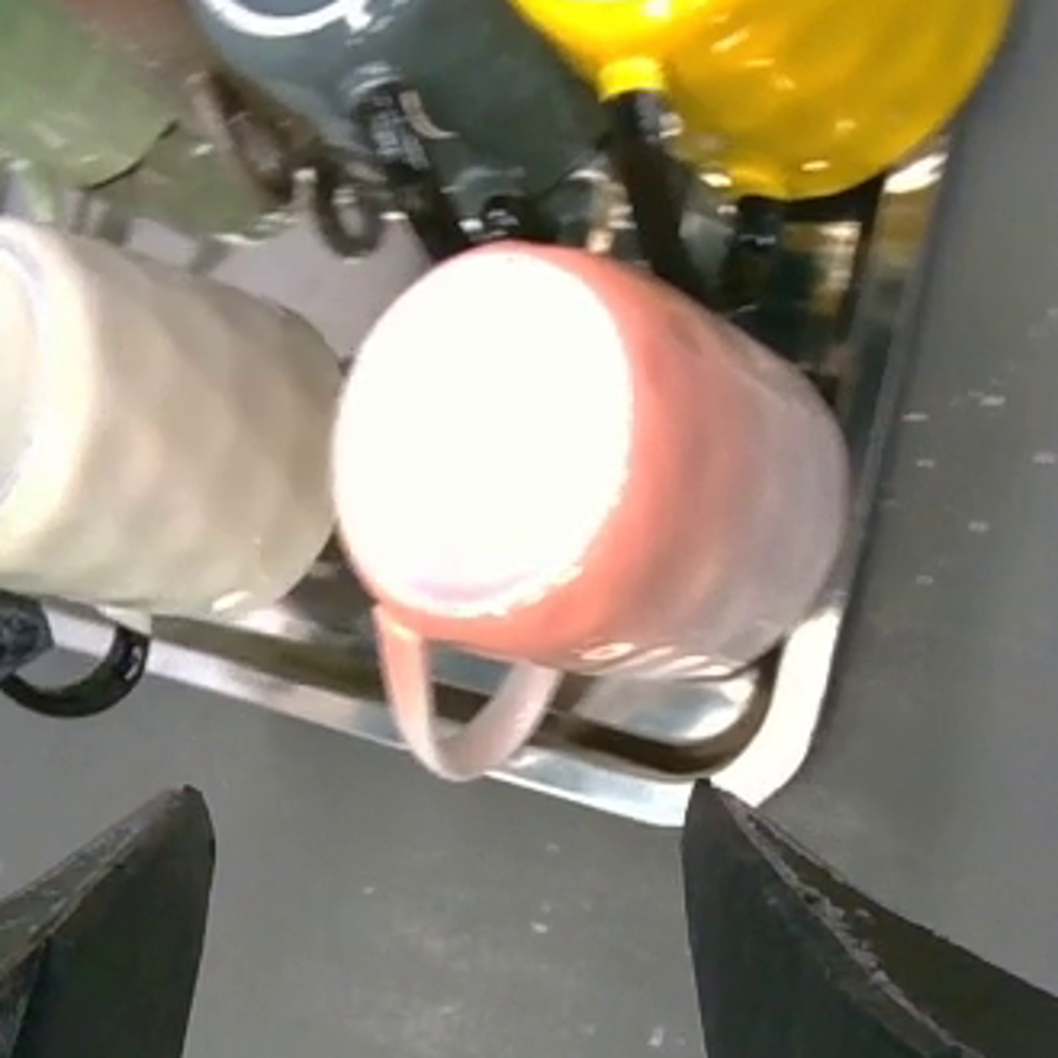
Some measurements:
What distance is the cream mug at (x=104, y=422) from the camera at? Tell me briefly.
Answer:
The cream mug at (x=104, y=422) lies at roughly 0.267 m from the camera.
What distance is the metal tray from the camera at? Tell me briefly.
Answer:
The metal tray lies at roughly 0.329 m from the camera.
What distance is the pink mug at (x=590, y=480) from the camera at? Tell me briefly.
Answer:
The pink mug at (x=590, y=480) lies at roughly 0.230 m from the camera.
What distance is the yellow mug at (x=811, y=8) from the camera at? Tell me briefly.
Answer:
The yellow mug at (x=811, y=8) lies at roughly 0.238 m from the camera.
